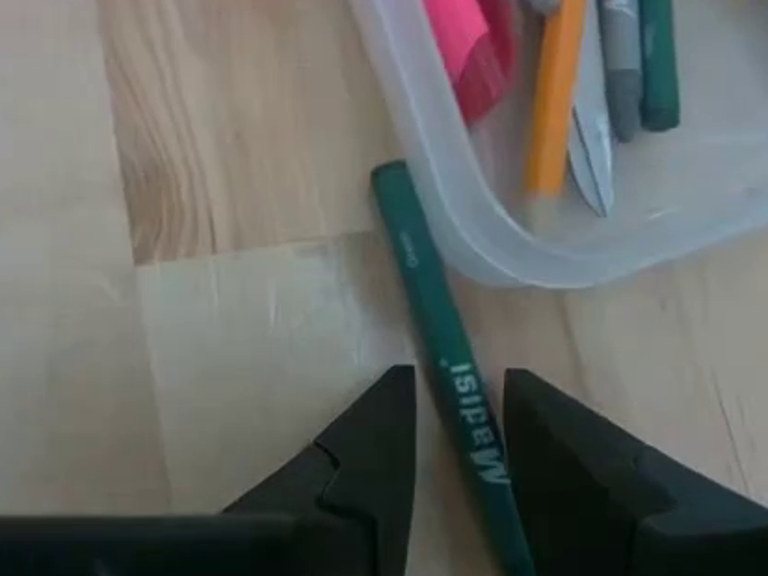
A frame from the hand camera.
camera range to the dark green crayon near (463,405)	11 cm
